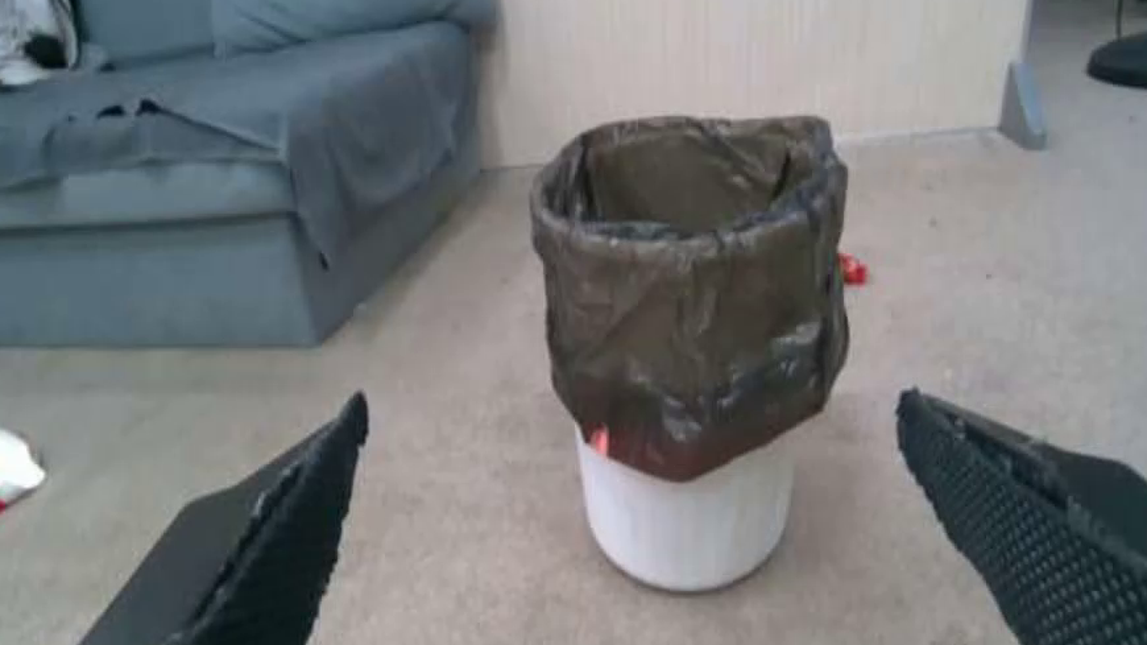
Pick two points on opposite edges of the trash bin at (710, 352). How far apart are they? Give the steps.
Actual span ≈ 23.3 cm
Opposite edges: (550, 354), (845, 352)
Apparent span = sqrt((845 - 550)^2 + (354 - 352)^2) = 295 px
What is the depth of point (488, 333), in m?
1.026
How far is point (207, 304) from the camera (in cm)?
110.2
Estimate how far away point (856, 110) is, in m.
1.529
